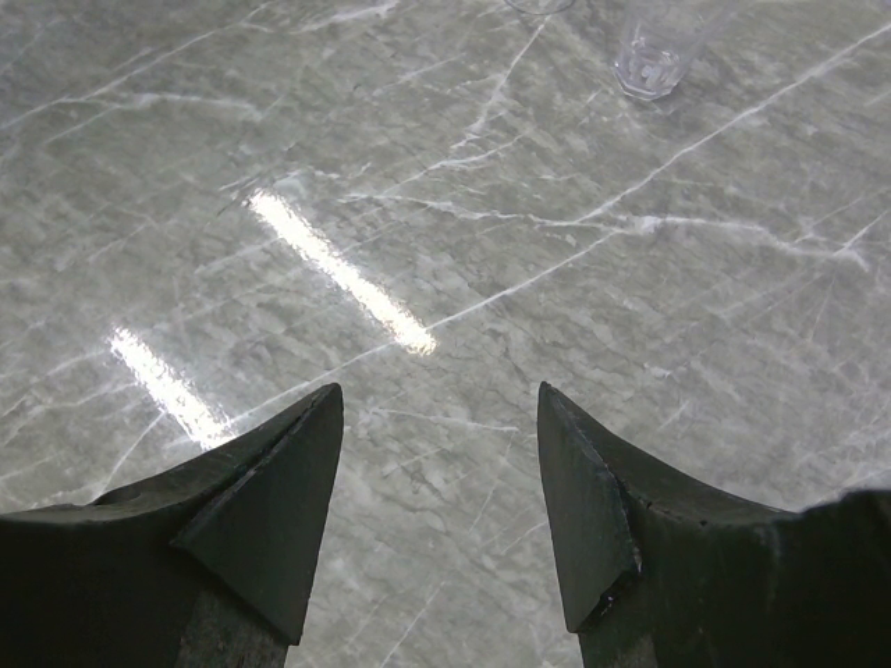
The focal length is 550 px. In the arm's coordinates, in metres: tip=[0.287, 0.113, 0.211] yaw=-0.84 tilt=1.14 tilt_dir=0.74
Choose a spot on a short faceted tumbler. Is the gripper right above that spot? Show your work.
Short faceted tumbler: at (666, 34)
Going straight down, the gripper lands at: (457, 445)
Error right in the picture ~ 0.160 m
Error up in the picture ~ 0.307 m
Picture right, in the arm's axes = (cos(yaw), sin(yaw)) = (cos(-0.84), sin(-0.84)) = (0.667, -0.745)
Picture up, in the arm's axes = (-sin(yaw), cos(yaw)) = (0.745, 0.667)
Move = error right * picture right + error up * picture up = 0.160 * (0.667, -0.745) + 0.307 * (0.745, 0.667) = (0.335, 0.086) m
New position = tip + move = (0.287, 0.113) + (0.335, 0.086) = (0.622, 0.199) m
Length of the move = sqrt(0.335**2 + 0.086**2) = 0.346 m
Lined up (within 0.02 m)? 0.346 >= 0.02, so no
